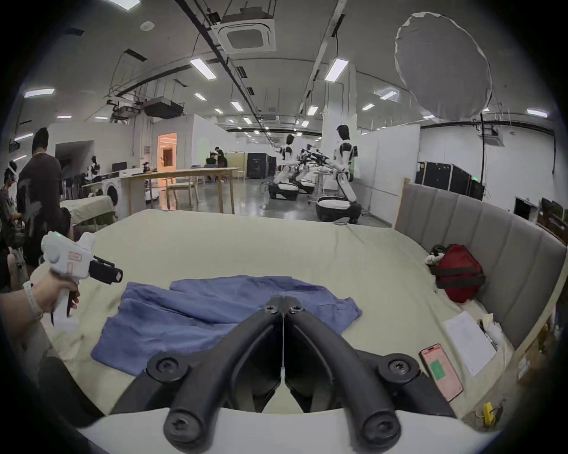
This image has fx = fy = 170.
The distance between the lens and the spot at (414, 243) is 30.9 inches.
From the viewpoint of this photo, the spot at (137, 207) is 81.7 inches away.
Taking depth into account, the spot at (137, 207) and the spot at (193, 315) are 113.9 inches apart.
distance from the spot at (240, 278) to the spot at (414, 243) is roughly 37.4 inches
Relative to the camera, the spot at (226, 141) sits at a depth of 289.3 inches.
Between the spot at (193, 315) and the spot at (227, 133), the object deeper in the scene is the spot at (227, 133).
